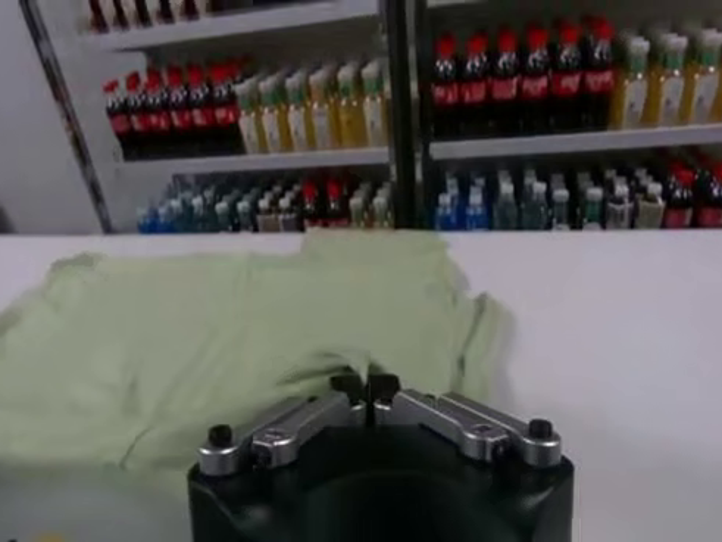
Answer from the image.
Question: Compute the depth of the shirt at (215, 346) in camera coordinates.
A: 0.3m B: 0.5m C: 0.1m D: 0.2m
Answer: B

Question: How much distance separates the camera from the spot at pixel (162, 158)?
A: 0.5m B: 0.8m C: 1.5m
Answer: C

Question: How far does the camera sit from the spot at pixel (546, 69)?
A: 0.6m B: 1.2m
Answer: B

